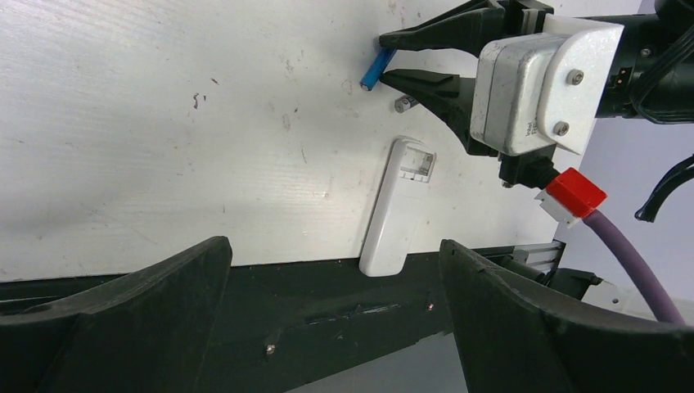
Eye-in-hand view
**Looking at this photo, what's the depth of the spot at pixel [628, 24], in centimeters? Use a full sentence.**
The camera sees the spot at pixel [628, 24] at a depth of 18.5 cm.

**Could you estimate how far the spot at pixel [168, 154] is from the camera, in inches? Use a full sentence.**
The estimated depth of the spot at pixel [168, 154] from the camera is 8.0 in.

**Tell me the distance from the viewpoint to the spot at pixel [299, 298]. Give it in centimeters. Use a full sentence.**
The range from the camera to the spot at pixel [299, 298] is 30.9 cm.

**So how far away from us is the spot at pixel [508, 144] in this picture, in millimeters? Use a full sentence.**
Along the camera's viewing axis, the spot at pixel [508, 144] is 140 mm out.

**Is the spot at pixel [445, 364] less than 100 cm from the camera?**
yes

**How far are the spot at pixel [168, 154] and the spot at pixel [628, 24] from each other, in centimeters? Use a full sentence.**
The 3D distance between the spot at pixel [168, 154] and the spot at pixel [628, 24] comes to 26.2 cm.

